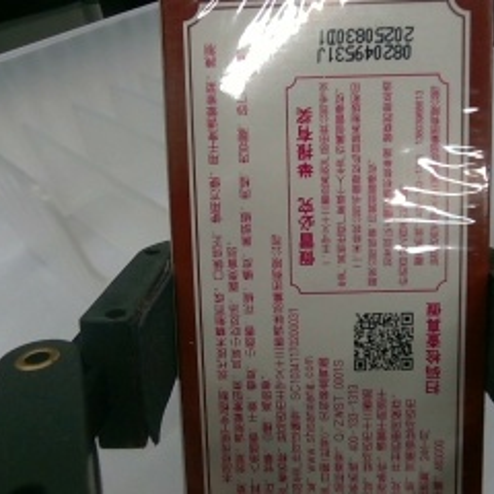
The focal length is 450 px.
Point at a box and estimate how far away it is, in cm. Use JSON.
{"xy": [328, 93], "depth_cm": 7.2}
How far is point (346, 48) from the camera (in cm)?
7.2
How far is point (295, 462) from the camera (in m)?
0.078
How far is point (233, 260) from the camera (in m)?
0.075
